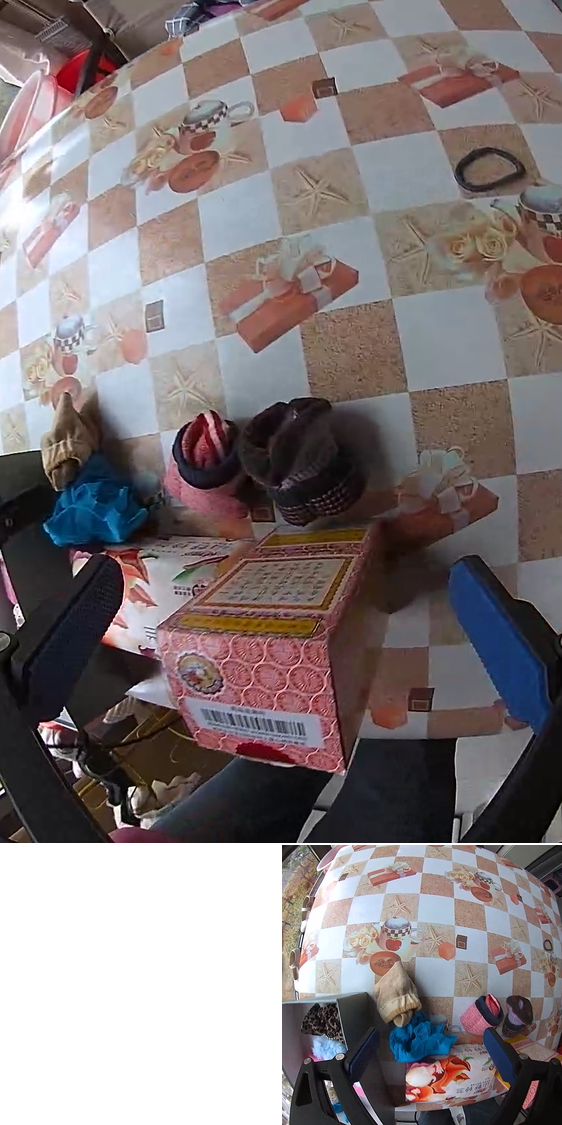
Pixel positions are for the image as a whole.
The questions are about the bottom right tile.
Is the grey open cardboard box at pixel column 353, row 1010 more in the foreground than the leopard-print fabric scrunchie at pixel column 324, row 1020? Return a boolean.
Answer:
true
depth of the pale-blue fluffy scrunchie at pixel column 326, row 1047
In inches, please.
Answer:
6.6 in or so.
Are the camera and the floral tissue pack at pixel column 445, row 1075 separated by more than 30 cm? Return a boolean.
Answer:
false
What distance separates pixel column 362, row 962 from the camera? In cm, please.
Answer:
About 20.4 cm.
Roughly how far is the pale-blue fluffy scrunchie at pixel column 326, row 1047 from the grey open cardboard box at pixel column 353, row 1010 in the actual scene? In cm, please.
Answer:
The distance is about 11.8 cm.
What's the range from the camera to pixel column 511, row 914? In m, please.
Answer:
Approximately 0.220 m.
